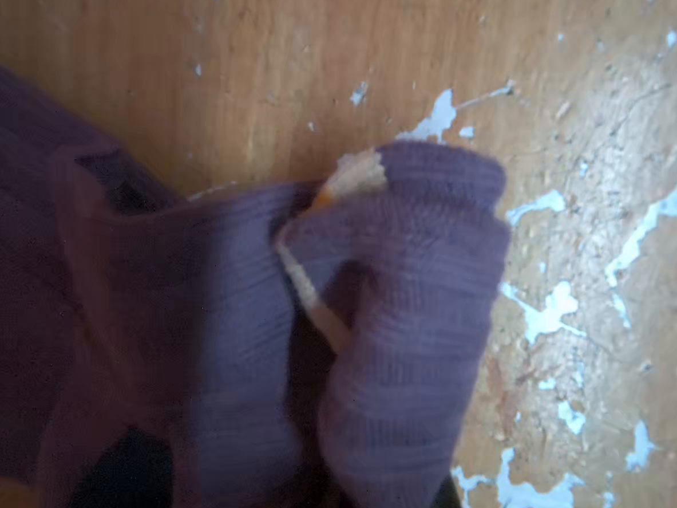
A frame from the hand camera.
Depth reading at the point at x=172, y=71?
a. 0.200 m b. 0.100 m c. 0.800 m d. 0.400 m
Answer: b.
How far is the point at x=513, y=77 from me, looking through this camera?
a. 0.088 m b. 0.047 m
Answer: a.
Camera-to-point at x=238, y=4 range?
a. 0.095 m b. 0.058 m c. 0.036 m
Answer: a.
Give me the direct distance from the point at x=111, y=119 to the point at x=325, y=151.
a. 0.024 m b. 0.053 m
Answer: b.
Tell me the distance from the viewpoint to the point at x=401, y=31.
a. 0.090 m b. 0.150 m c. 0.054 m
Answer: a.
Between the point at x=246, y=27 and the point at x=513, y=77, what's the distance?
a. 0.122 m b. 0.065 m c. 0.230 m
Answer: b.
How far into the scene is the point at x=246, y=27, counting from the camera?
a. 0.145 m b. 0.063 m c. 0.095 m d. 0.041 m
Answer: c.
depth of the point at x=325, y=151
a. 0.381 m b. 0.753 m c. 0.097 m d. 0.193 m
Answer: c.
